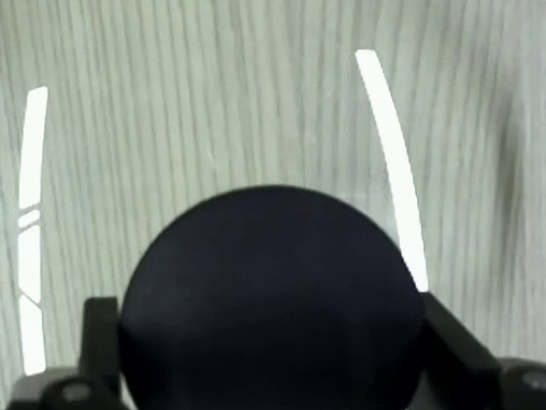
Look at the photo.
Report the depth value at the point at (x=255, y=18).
274 mm.

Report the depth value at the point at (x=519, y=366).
137 mm.

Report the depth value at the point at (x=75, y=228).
272 mm.

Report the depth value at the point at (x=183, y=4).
271 mm.

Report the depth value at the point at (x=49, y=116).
267 mm.

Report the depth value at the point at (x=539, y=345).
299 mm.

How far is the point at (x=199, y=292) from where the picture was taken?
144 mm.

